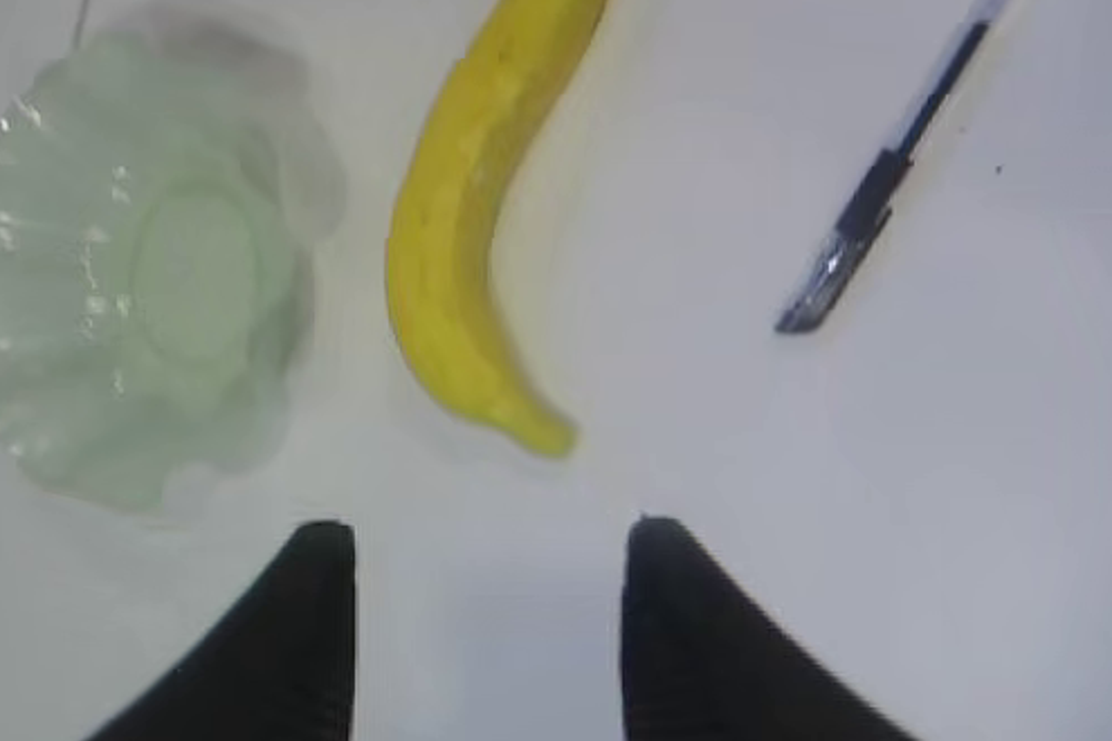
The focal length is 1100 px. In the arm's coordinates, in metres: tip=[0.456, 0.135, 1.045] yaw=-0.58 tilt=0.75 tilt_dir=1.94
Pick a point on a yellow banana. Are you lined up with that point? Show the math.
Yellow banana: pixel (477, 189)
Where the gripper would land, going straight down: (1024, 449)
Offset right in the picture ≈ -0.178 m
Offset up in the picture ≈ 0.090 m
Picture right, in the arm's axes = (cos(yaw), sin(yaw)) = (cos(-0.58), sin(-0.58)) = (0.836, -0.548)
Picture up, in the arm's axes = (-sin(yaw), cos(yaw)) = (0.548, 0.836)
Move = offset right · picture right + offset up · picture up = -0.178 · (0.836, -0.548) + 0.090 · (0.548, 0.836) = (-0.099, 0.173) m
Target = tip + move = (0.456, 0.135) + (-0.099, 0.173) = (0.357, 0.308) m
Distance to move = √((-0.099)² + 0.173²) = 0.199 m
Lined up (within 0.02 m)? 0.199 ≥ 0.02, so no
